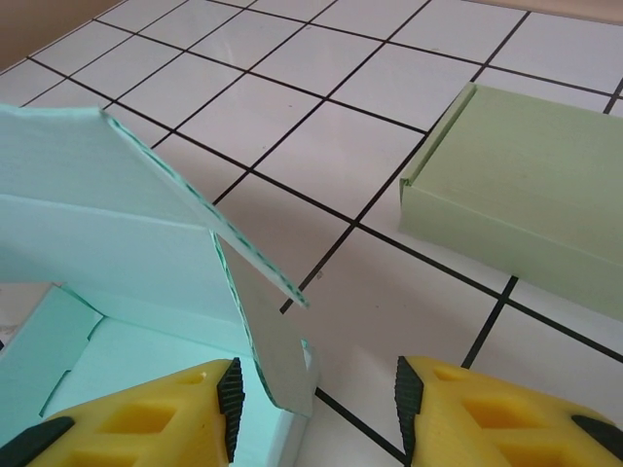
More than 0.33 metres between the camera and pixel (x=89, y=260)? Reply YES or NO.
NO.
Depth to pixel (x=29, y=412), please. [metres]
0.208 metres.
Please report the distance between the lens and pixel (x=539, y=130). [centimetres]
22.4 centimetres.
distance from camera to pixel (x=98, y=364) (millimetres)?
225 millimetres.
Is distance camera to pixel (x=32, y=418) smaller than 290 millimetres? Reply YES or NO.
YES.
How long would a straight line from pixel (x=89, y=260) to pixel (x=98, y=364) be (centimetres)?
9.8 centimetres.
